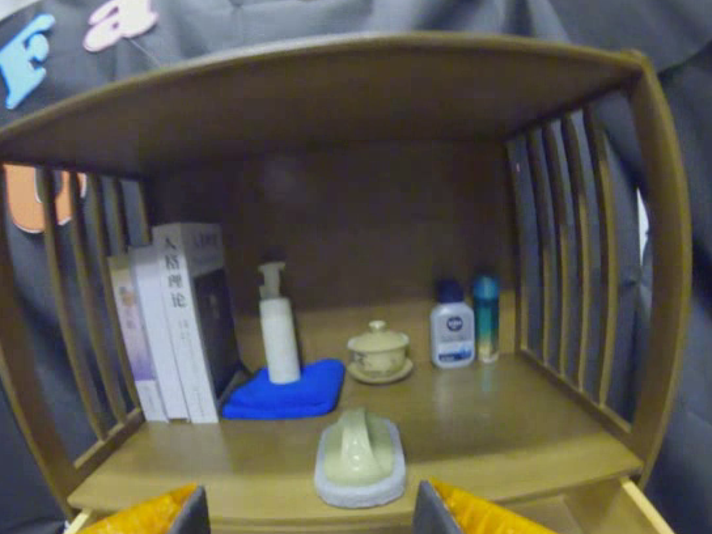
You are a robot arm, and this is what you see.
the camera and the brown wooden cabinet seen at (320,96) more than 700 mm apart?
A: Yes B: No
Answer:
B
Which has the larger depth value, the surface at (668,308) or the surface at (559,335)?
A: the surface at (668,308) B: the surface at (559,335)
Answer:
B
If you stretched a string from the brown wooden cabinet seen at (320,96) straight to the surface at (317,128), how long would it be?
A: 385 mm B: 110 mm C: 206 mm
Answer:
B
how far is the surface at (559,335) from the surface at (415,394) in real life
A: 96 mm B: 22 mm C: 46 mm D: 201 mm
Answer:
D
